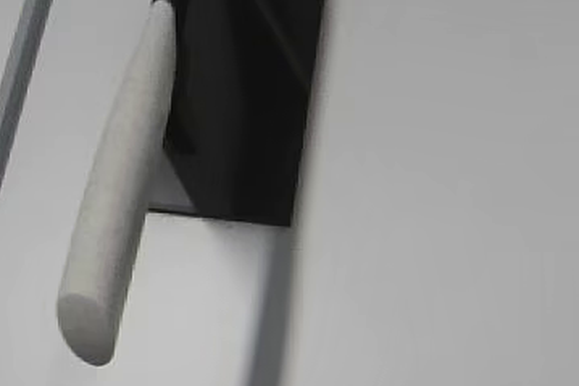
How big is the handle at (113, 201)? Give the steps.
Physical span ≈ 13.2 cm
Edge pixels: (78, 354), (161, 0)
Apparent span = √((161 − 78)² + (354 − 0)²) = 364 px
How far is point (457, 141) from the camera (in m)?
0.415
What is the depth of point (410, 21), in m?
0.436
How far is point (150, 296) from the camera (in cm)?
40.2
